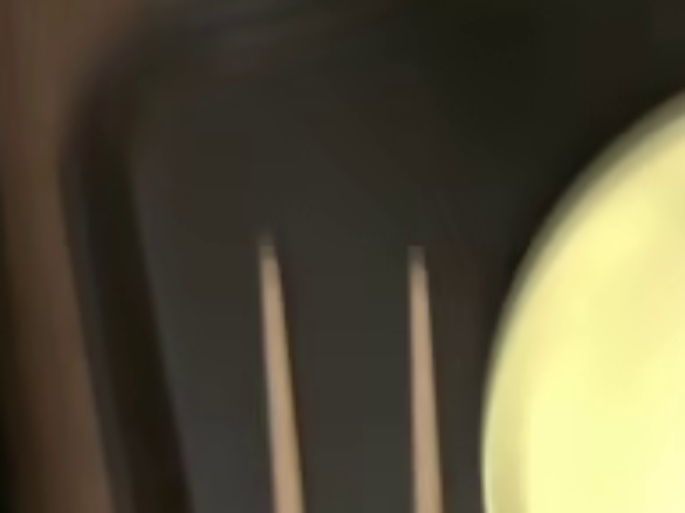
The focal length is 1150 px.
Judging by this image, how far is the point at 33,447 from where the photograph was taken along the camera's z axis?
28.7 centimetres

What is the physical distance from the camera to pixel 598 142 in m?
0.282

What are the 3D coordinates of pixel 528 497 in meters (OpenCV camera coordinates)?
(0.044, 0.056, 0.261)

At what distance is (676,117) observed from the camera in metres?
0.280

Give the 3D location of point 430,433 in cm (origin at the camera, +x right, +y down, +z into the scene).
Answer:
(2.2, 4.3, 27.3)

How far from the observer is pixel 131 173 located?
29.9cm

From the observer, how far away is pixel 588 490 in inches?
10.26

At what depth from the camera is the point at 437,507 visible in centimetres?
27.0

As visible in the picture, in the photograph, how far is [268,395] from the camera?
281 millimetres

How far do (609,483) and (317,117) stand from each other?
0.382ft

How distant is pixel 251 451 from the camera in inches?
10.99

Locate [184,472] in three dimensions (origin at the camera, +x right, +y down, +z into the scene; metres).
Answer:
(-0.038, 0.053, 0.281)

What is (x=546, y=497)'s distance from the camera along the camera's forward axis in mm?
261

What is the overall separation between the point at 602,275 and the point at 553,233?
0.052 feet

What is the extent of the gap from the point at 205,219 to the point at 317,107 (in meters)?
0.040

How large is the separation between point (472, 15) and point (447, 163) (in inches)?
1.56
